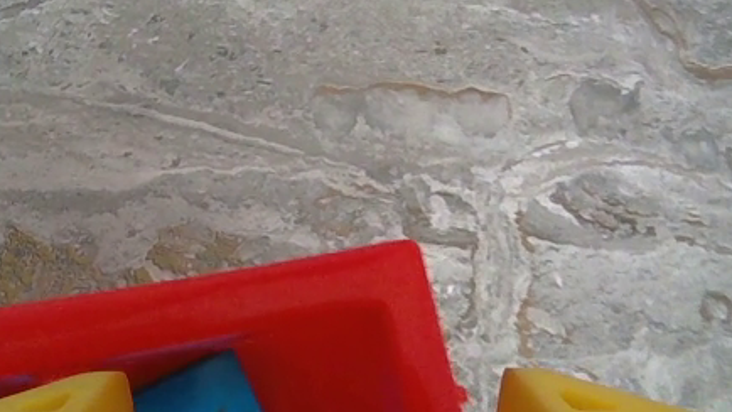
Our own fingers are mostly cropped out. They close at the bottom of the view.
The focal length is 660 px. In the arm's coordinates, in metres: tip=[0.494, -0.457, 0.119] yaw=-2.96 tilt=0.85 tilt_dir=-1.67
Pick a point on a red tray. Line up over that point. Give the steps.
Red tray: at (334, 335)
Going straight down, the gripper lands at: (240, 409)
Offset right in the picture ≈ 0.009 m
Offset up in the picture ≈ 0.012 m
Picture right, in the arm's axes = (cos(yaw), sin(yaw)) = (cos(-2.96), sin(-2.96)) = (-0.984, -0.181)
Picture up, in the arm's axes = (-sin(yaw), cos(yaw)) = (0.181, -0.984)
Move = offset right * picture right + offset up * picture up = 0.009 * (-0.984, -0.181) + 0.012 * (0.181, -0.984) = (-0.007, -0.013) m
Goal = tip + move = (0.494, -0.457) + (-0.007, -0.013) = (0.487, -0.470) m
Length of the move = sqrt((-0.007)^2 + (-0.013)^2) = 0.015 m
Lined up already (within 0.02 m)? 0.015 < 0.02, so yes
